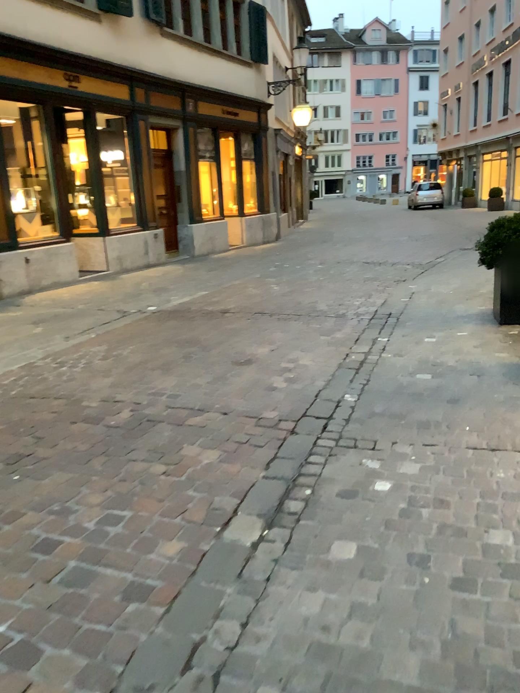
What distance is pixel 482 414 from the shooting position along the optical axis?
10.7ft

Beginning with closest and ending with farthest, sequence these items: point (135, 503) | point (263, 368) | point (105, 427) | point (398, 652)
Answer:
point (398, 652), point (135, 503), point (105, 427), point (263, 368)

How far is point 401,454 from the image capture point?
2844mm

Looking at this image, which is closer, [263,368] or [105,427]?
[105,427]

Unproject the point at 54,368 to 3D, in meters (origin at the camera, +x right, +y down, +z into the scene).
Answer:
(-1.57, 0.22, 4.43)

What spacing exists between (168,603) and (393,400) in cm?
209

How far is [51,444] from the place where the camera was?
3.06 meters

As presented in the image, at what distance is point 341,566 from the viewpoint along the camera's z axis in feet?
6.66

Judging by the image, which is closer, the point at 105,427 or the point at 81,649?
the point at 81,649

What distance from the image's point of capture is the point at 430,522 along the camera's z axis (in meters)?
2.25

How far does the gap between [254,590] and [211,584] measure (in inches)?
6.0

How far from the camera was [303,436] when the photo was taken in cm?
313

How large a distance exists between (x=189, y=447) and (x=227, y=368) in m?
1.28

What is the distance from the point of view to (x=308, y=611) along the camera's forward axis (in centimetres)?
183

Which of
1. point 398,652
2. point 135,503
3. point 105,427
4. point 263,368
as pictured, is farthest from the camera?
point 263,368

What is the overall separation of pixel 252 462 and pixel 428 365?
1.92 m

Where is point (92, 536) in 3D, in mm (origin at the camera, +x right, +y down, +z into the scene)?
(-646, 764, 2236)

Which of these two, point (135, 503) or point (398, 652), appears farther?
point (135, 503)

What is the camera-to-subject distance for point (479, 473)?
2.59m

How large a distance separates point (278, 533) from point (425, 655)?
741 mm

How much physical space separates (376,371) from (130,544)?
2440 mm

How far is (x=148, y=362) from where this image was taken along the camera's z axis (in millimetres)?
4410

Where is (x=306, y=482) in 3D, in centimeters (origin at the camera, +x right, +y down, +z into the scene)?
(22, 65, 263)
